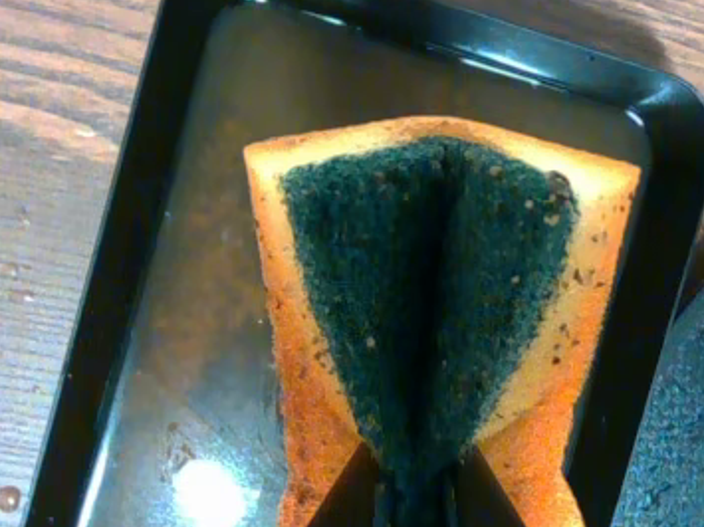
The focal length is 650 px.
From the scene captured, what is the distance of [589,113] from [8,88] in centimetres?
21.1

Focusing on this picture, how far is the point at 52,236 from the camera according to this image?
24.1cm

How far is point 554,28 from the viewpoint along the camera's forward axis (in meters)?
0.238

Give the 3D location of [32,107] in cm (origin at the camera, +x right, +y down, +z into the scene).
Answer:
(-11.2, -5.5, 23.8)

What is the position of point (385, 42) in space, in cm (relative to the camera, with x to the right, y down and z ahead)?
(1.3, -8.1, 23.3)

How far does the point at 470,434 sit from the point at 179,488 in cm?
18.3

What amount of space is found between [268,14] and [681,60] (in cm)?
16.0

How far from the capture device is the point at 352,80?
0.235m

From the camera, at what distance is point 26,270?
0.795 ft

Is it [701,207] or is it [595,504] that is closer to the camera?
[701,207]

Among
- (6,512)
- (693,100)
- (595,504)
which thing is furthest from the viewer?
(6,512)

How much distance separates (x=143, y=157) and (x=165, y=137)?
0.015 metres

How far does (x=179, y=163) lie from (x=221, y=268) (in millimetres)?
40

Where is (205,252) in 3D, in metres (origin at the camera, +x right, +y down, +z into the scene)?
(-0.052, -0.004, 0.239)

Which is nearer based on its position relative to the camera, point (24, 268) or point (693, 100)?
point (693, 100)

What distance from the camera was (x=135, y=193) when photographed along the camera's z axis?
216 millimetres

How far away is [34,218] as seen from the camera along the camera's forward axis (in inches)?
9.48

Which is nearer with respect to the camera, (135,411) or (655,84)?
(655,84)

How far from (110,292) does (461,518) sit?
0.175 m

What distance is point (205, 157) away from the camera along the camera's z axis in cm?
23.6

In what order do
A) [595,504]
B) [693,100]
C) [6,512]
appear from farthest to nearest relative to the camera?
1. [6,512]
2. [595,504]
3. [693,100]

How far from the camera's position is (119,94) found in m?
0.238

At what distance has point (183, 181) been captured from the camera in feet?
0.776
